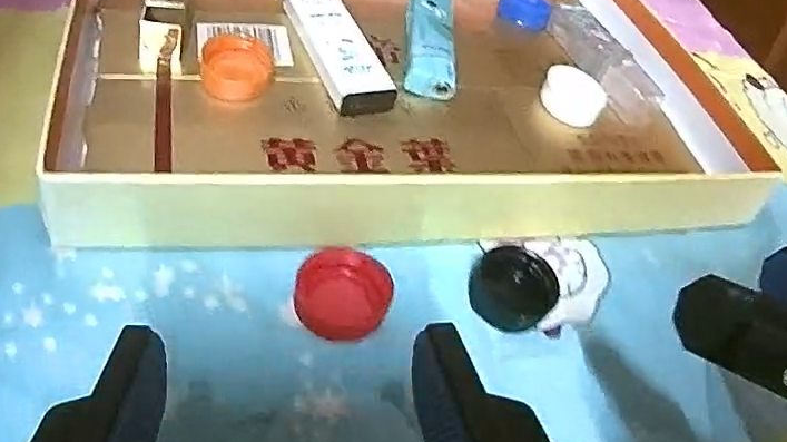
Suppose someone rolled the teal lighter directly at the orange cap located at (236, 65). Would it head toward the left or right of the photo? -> left
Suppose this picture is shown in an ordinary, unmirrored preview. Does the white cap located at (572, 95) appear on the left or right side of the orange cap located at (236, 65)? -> right
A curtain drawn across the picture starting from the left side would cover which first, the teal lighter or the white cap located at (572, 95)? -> the teal lighter
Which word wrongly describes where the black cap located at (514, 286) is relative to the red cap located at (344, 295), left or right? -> left
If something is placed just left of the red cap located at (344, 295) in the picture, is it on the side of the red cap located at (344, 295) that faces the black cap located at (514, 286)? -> no
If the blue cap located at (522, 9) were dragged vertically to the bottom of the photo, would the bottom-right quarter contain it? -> yes
